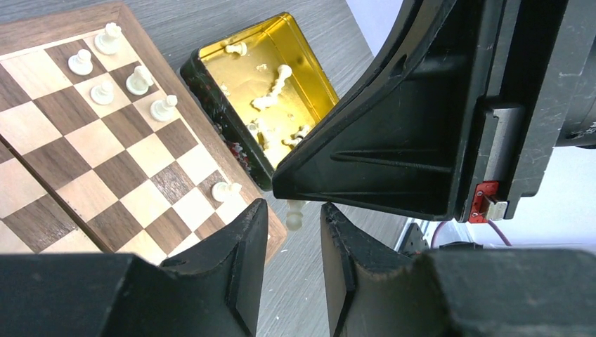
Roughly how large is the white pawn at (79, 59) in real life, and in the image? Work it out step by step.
Actual span ≈ 1.9 cm
Endpoints: (78, 51), (81, 75)
Span in pixels = sqrt((81 - 78)^2 + (75 - 51)^2) = 24 px
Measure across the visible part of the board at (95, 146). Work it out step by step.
Actual span ≈ 14.3 cm
Endpoints: (42, 184), (181, 85)
Span in pixels = sqrt((181 - 42)^2 + (184 - 85)^2) = 171 px
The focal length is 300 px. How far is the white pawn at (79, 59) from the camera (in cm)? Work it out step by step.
Depth = focal length * actual span / span in pixels = 300 * 1.9 / 24 = 23.8 cm
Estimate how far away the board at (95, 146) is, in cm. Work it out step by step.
Depth = focal length * actual span / span in pixels = 300 * 14.3 / 171 = 25.1 cm
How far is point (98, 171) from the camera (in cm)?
23.6
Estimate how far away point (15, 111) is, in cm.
20.9
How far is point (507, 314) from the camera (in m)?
0.030
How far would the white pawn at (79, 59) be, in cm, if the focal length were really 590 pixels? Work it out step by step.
Depth = focal length * actual span / span in pixels = 590 * 1.9 / 24 = 46.7 cm
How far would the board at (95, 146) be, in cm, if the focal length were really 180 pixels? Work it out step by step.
Depth = focal length * actual span / span in pixels = 180 * 14.3 / 171 = 15.1 cm
